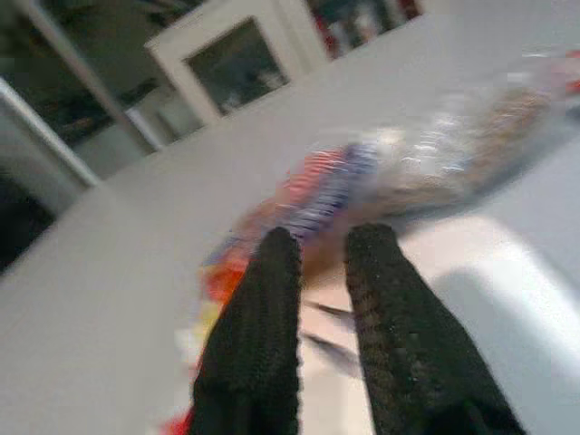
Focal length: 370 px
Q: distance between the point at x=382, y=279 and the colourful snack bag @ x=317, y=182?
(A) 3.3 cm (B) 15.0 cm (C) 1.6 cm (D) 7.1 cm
(B) 15.0 cm
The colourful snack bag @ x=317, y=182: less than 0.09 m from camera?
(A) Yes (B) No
(B) No
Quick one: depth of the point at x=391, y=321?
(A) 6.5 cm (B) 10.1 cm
(A) 6.5 cm
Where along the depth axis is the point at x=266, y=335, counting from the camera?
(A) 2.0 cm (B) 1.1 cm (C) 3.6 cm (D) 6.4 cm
(D) 6.4 cm
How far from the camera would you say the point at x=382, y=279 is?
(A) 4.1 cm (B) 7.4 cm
(B) 7.4 cm
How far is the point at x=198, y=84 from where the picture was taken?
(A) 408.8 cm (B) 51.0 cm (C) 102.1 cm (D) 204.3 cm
(C) 102.1 cm
